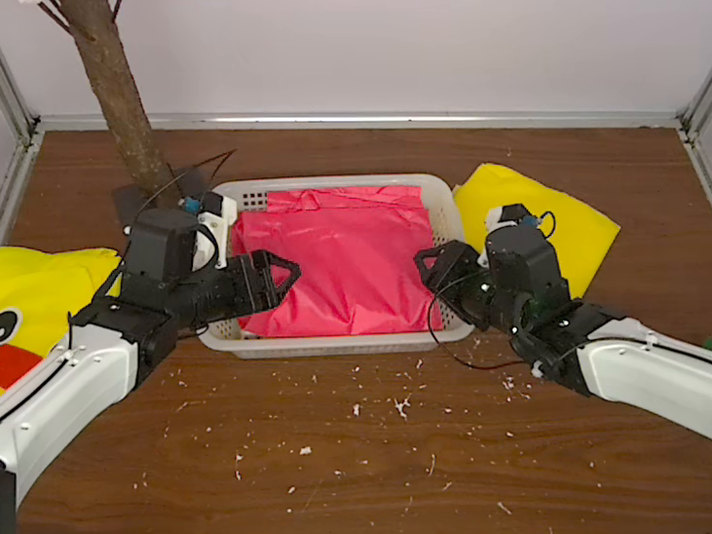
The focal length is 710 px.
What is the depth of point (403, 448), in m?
0.878
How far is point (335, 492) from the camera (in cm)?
84.2
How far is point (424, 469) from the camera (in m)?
0.863
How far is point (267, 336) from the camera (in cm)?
88.1
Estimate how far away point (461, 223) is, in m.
0.958
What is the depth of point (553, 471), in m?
0.867
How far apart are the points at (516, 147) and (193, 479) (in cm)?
73.5
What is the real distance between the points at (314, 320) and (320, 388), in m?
0.123
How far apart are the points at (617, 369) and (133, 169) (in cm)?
68.5
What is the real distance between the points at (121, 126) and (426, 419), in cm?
55.2
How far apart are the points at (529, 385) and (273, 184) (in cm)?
44.2
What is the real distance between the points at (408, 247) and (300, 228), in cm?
15.1
